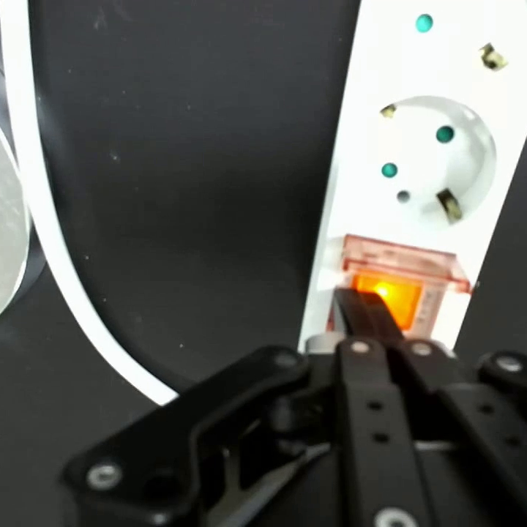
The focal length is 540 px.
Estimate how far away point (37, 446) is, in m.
0.286
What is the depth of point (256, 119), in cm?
19.0
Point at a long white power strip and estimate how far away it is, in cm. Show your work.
Position in the image: (451, 59)
Opposite edges: (333, 154), (508, 186)
Apparent size = sqrt((508 - 333)^2 + (186 - 154)^2) = 178 px
Real size: about 5.6 cm
Depth = focal length * real size / apparent size = 540 * 5.6 / 178 = 17.0 cm
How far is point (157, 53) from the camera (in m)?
0.187
